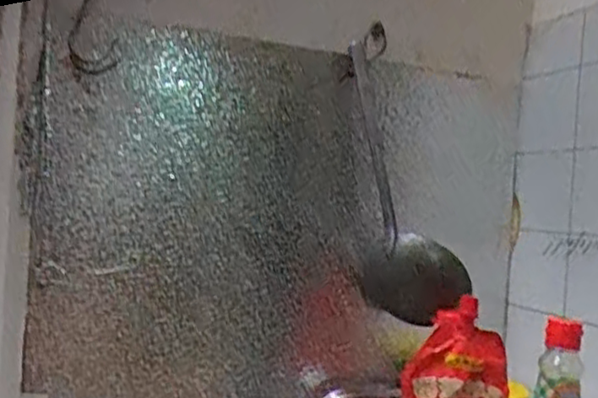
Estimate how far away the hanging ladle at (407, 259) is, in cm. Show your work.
Endpoints: (352, 41), (444, 309)
Real size ~ 31.2 cm
Apparent size = sqrt((444 - 352)**2 + (309 - 41)**2) = 283 px
Focal length ~ 670 px
Distance = focal length * real size / apparent size = 670 * 31.2 / 283 = 73.9 cm
